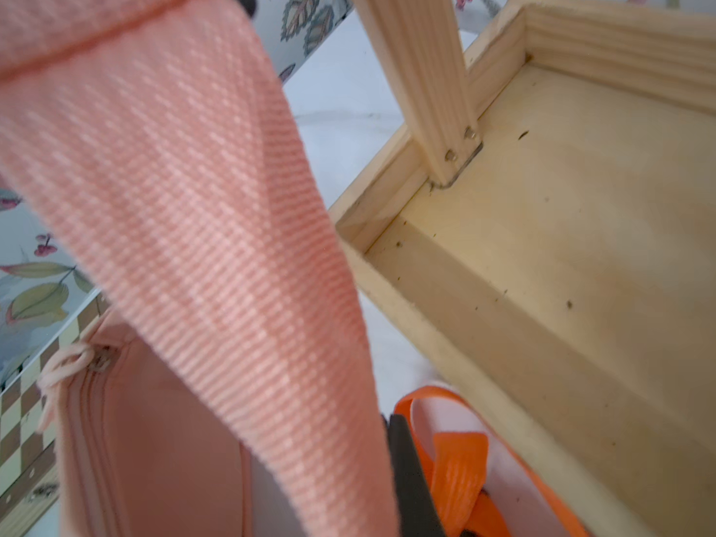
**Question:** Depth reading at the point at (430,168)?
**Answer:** 0.228 m

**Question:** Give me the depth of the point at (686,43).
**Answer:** 0.166 m

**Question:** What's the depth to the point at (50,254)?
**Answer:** 0.454 m

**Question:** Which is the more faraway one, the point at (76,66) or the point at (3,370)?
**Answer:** the point at (3,370)

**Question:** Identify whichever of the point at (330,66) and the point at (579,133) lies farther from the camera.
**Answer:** the point at (330,66)

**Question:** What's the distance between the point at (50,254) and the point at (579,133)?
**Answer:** 0.600 m

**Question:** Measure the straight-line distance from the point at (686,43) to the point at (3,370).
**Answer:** 0.777 m

